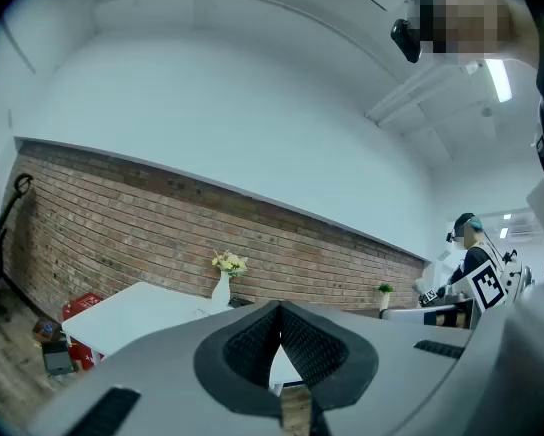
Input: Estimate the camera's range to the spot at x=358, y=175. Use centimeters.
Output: 115.9 centimetres
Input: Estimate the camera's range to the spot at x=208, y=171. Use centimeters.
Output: 77.6 centimetres
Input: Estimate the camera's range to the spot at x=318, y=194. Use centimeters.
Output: 98.8 centimetres
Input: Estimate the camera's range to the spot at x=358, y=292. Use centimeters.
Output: 117.3 centimetres
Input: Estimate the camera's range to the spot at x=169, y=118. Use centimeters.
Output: 73.0 centimetres
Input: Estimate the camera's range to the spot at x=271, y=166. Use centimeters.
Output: 90.0 centimetres
